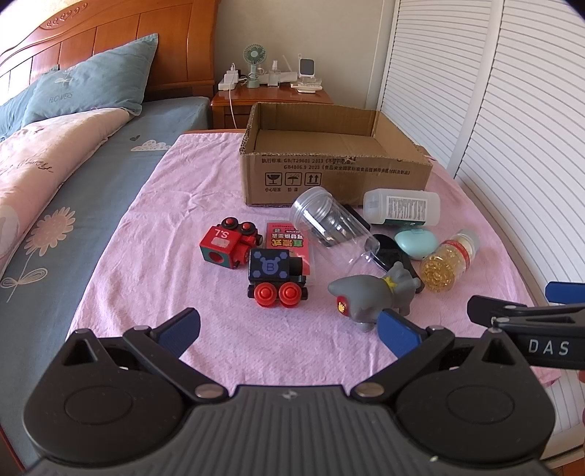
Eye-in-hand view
Is the surface at (132, 81) or is the surface at (232, 344) the farther one from the camera?
The surface at (132, 81)
Is the distance from the camera to the surface at (179, 309) smaller than the distance from the camera to the surface at (389, 62)? Return a boolean.
True
Find the depth of the surface at (115, 298). I need it in meters. No need to be exact.
About 0.24 m
Pick the farther one: the surface at (154, 201) or the surface at (341, 309).
The surface at (154, 201)
Between the surface at (115, 298) and the surface at (132, 81), how far is it? I need it in meters. No need to be exact.
About 0.99 m
